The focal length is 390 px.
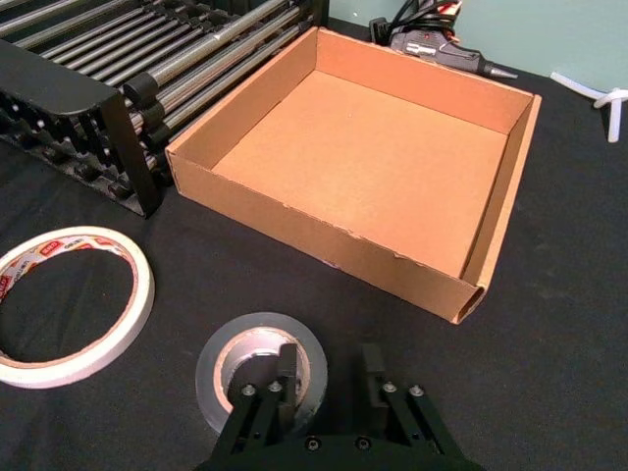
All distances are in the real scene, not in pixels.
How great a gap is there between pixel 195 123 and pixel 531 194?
0.246m

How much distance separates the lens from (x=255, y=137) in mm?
306

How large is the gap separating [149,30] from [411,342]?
388 mm

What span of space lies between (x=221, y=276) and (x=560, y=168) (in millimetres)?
275

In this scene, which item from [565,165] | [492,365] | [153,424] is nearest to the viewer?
[153,424]

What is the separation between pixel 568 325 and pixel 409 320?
93 millimetres

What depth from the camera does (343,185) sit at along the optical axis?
27.8 cm

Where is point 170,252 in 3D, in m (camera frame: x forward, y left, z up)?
(0.237, 0.090, -0.007)

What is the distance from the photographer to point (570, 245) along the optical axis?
0.847 ft

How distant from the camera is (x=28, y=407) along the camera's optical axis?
179mm

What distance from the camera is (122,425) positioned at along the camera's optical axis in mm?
177

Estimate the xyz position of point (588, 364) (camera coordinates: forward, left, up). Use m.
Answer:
(0.207, -0.147, -0.067)

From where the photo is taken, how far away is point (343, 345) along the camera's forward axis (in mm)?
206

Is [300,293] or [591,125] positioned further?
[591,125]

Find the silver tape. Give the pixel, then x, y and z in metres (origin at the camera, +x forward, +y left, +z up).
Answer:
(257, 366), at (0.192, 0.029, -0.062)

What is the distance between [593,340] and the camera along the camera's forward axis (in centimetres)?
21.6

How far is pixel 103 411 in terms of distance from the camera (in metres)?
0.180

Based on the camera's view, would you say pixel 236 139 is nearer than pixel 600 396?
No
